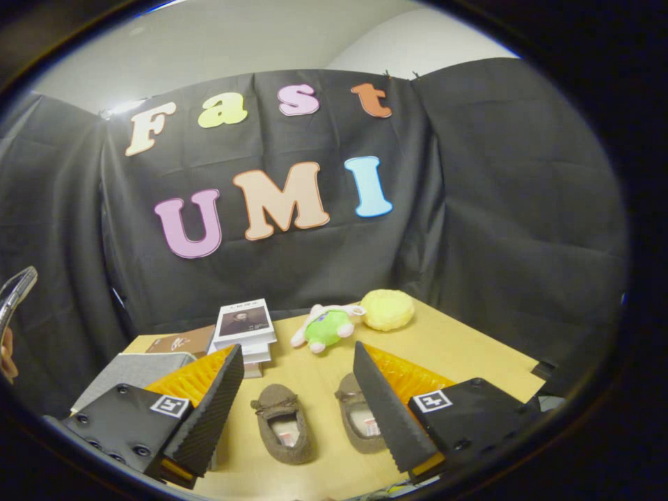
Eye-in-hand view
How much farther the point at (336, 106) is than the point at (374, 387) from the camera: 821mm.
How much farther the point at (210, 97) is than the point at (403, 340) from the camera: 204mm.
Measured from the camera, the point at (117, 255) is 746mm away.
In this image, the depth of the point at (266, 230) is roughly 941mm.
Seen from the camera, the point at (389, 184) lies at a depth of 981mm.
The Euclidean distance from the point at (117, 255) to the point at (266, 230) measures 795mm.
